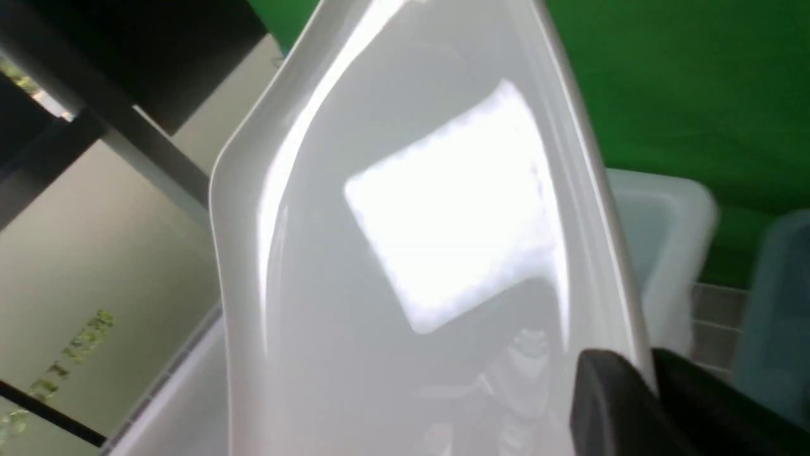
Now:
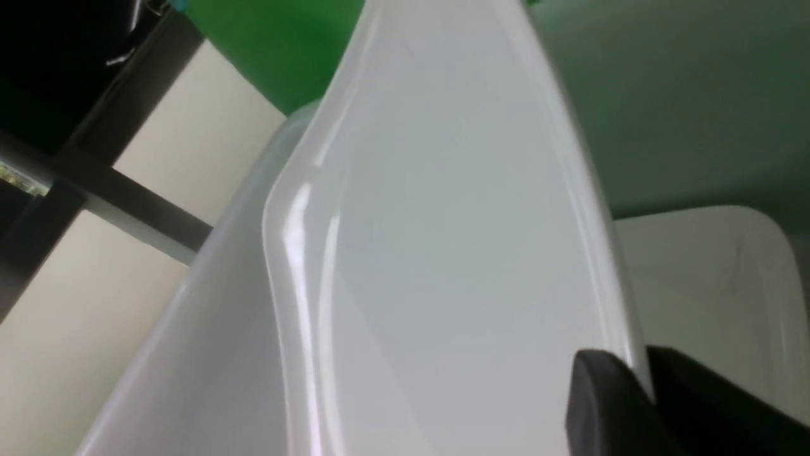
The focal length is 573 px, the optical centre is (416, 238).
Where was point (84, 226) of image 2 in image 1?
[96, 152]
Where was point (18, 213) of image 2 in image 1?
[43, 132]
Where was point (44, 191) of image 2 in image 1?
[69, 116]
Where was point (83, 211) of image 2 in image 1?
[99, 140]
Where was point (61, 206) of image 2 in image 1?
[84, 135]
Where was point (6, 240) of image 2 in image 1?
[27, 154]
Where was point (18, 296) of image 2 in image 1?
[27, 206]
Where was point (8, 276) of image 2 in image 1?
[23, 186]
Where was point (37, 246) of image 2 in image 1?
[54, 165]
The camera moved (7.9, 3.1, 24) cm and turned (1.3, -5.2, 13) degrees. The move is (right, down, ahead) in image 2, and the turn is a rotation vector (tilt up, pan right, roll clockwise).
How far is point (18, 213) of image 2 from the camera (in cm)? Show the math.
Same point in image 1: (43, 132)
Lens distortion: small
Corrected for the turn = (43, 132) rotated by (-1.3, 5.2, -13) degrees = (102, 227)
Parallax in x = 102 - 18 = 84 px
Pixels from centre = 102 - 416 = -314 px
Depth = (focal length · move right - pixels from centre · move ahead) / parallax = (573 · 7.9 - (-314) · 24) / 84 = (4526.7 - (-7536)) / 84 = 12062.7 / 84 = 143.6 cm
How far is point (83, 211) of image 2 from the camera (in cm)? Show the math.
Same point in image 1: (99, 140)
Lens distortion: small
Corrected for the turn = (99, 140) rotated by (-1.3, 5.2, -13) degrees = (153, 222)
Parallax in x = 153 - 83 = 70 px
Pixels from centre = 153 - 416 = -263 px
Depth = (focal length · move right - pixels from centre · move ahead) / parallax = (573 · 7.9 - (-263) · 24) / 70 = (4526.7 - (-6312)) / 70 = 10838.7 / 70 = 154.8 cm
